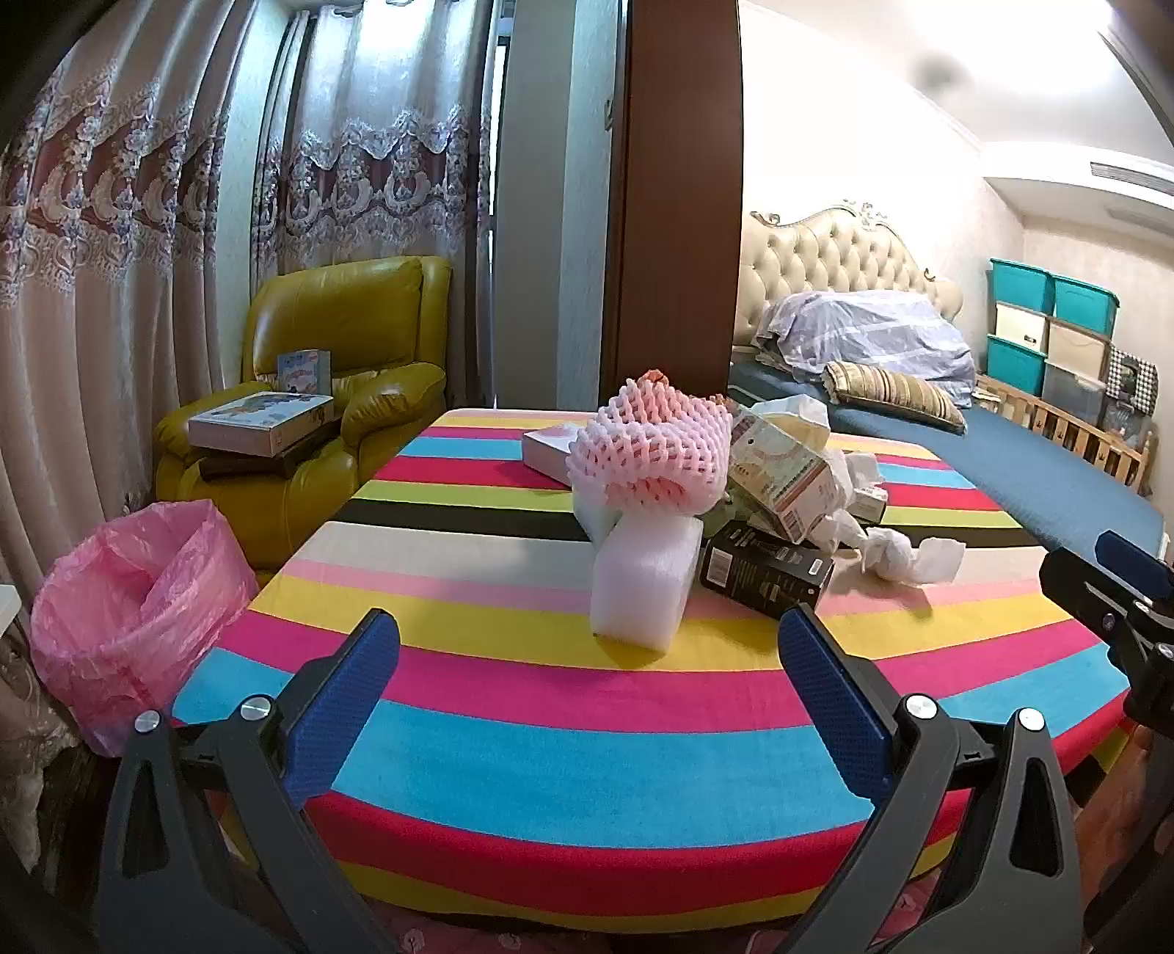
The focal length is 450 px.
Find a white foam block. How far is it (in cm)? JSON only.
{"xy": [643, 580], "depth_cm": 23.5}
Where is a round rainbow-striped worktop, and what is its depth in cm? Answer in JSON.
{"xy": [588, 756], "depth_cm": 18.9}
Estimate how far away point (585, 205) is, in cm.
104.7
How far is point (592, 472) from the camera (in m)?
0.247
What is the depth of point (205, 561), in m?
0.238
